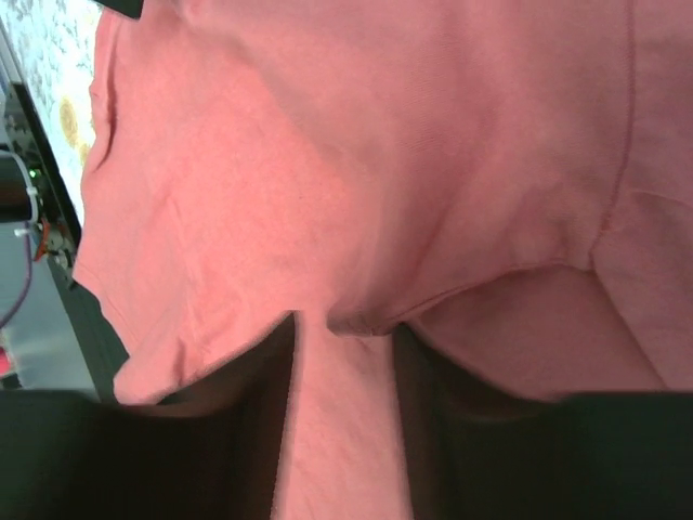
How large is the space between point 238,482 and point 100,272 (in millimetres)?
343

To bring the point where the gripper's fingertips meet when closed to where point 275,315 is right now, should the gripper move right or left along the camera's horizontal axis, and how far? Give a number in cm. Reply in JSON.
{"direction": "left", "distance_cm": 3.4}

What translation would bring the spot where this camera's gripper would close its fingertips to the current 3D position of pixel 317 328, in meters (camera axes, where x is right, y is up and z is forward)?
(-0.012, -0.010, 0.046)

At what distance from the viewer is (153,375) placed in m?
0.287

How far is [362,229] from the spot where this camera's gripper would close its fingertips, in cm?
3.8

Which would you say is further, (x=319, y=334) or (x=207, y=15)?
(x=319, y=334)

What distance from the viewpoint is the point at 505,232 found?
11.4 centimetres

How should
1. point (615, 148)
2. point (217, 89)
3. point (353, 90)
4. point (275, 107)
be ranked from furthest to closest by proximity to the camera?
point (217, 89) > point (275, 107) > point (353, 90) > point (615, 148)

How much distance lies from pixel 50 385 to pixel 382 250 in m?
0.630

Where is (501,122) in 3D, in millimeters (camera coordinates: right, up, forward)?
(41, 37, 111)

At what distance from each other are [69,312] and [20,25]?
0.884 feet

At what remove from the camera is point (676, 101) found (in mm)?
99

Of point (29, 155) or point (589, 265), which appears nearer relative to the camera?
point (589, 265)

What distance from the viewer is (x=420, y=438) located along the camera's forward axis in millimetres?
82

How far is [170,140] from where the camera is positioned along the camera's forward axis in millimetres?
245

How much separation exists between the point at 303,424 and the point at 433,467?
0.160 metres

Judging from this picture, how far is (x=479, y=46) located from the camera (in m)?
0.112

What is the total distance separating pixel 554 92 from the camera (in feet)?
0.349

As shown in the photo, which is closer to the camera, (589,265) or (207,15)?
(589,265)

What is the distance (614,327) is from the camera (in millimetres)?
117

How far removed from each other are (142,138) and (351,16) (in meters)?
0.191

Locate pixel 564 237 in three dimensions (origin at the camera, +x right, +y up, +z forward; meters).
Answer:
(0.058, 0.007, 0.112)

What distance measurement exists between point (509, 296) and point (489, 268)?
2.2 cm

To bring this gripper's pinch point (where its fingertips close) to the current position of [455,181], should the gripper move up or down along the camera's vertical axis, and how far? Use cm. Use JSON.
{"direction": "up", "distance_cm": 4.2}

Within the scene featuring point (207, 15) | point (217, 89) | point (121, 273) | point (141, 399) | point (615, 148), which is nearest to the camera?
point (615, 148)

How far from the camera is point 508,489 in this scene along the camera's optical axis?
4.7 centimetres

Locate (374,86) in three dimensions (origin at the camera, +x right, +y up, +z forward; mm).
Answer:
(8, 51, 122)
